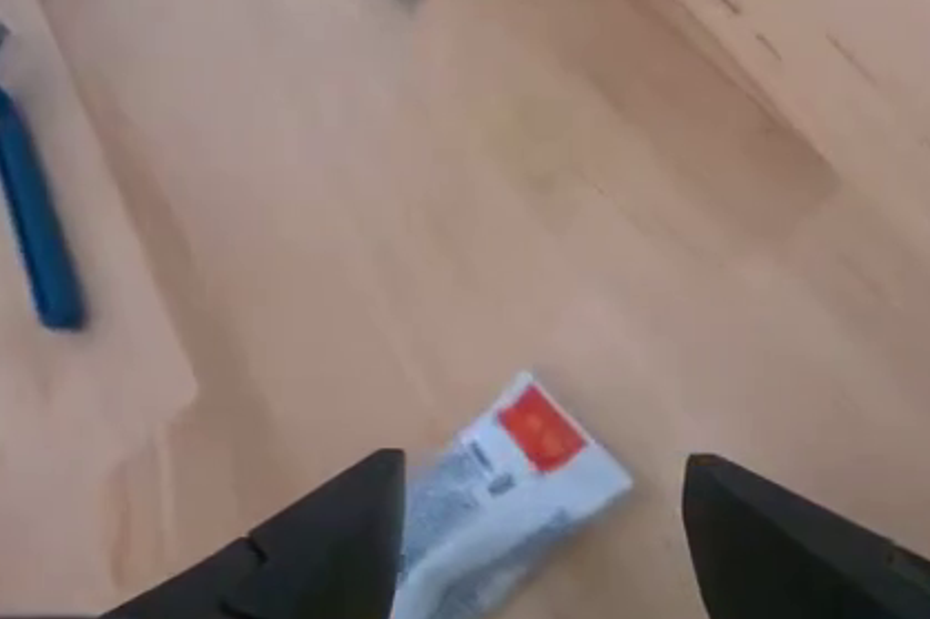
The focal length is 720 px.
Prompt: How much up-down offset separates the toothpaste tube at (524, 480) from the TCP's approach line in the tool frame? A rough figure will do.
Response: down: 12 millimetres

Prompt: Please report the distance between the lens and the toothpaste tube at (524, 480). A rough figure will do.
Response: approximately 130 millimetres

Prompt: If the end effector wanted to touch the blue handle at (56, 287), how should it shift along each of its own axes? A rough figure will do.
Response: left: 133 millimetres, up: 2 millimetres, forward: 99 millimetres

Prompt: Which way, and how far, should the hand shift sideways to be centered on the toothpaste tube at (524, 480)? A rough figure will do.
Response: left: 4 millimetres

